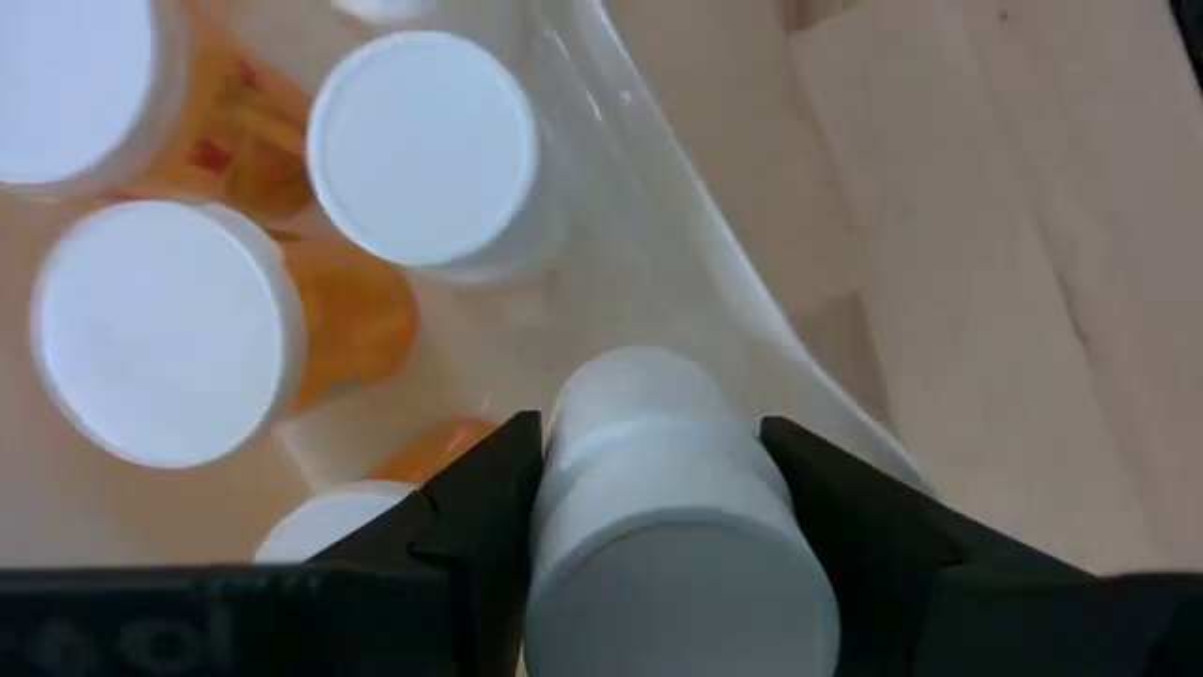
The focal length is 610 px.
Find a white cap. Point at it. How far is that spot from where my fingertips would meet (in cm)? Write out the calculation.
Where the fingertips would meet: pixel (662, 449), depth ~ 11.0 cm
White cap: pixel (170, 316), depth ~ 10.6 cm
Forward = object depth - fingertip depth = 10.6 - 11.0 = -0.4 cm
Right of the fingertips ~ -8.7 cm
Down from the fingertips ~ -2.4 cm
Straight-line distance = sqrt(forward**2 + right**2 + down**2) = sqrt((-0.4)**2 + (-8.7)**2 + (-2.4)**2) = 9.0 cm
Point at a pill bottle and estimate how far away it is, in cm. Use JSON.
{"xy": [147, 113], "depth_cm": 10.2}
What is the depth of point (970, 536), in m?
0.065
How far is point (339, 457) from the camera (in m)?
0.182
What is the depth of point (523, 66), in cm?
16.8
